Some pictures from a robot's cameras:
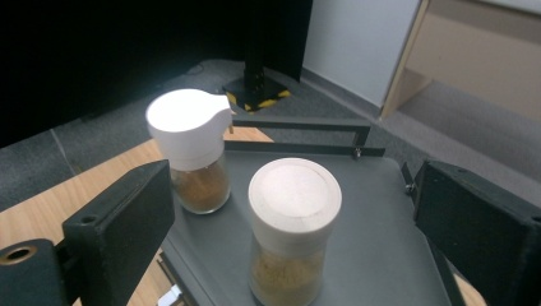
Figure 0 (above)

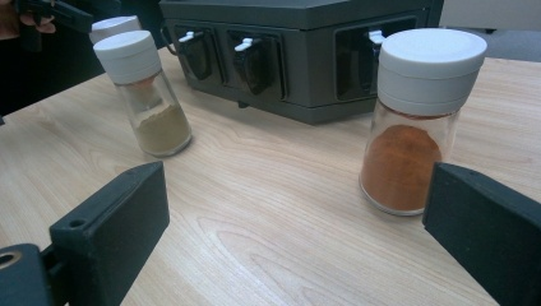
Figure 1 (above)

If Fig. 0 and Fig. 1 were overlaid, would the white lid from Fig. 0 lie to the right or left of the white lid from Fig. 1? Right
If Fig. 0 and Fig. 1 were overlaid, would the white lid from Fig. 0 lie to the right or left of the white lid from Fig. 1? Right
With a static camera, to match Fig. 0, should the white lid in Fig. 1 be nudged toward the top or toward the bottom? Toward the bottom
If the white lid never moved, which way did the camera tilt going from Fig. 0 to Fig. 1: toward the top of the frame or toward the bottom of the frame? Toward the bottom of the frame
